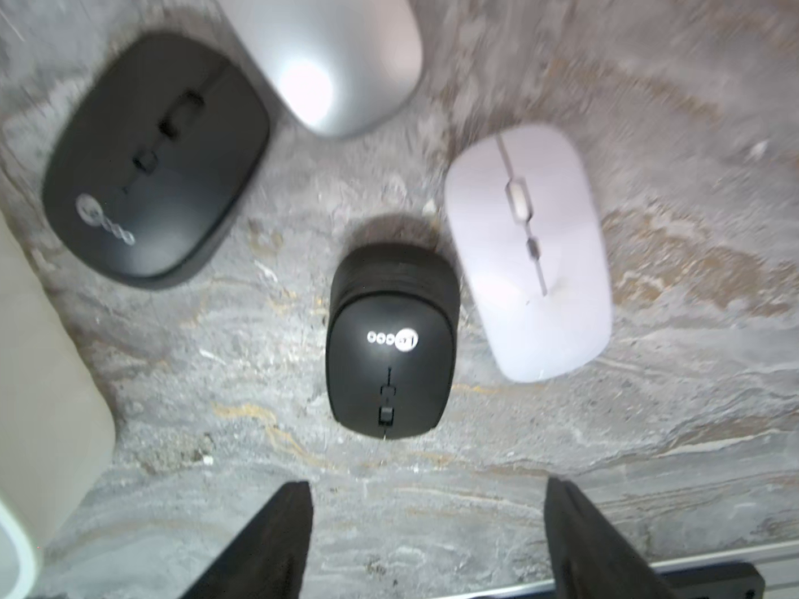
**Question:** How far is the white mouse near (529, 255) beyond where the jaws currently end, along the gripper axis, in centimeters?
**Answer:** 8 cm

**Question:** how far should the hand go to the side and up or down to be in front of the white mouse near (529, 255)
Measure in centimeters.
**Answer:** right: 4 cm, up: 3 cm

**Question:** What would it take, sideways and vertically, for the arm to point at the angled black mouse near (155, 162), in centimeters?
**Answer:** left: 10 cm, up: 6 cm

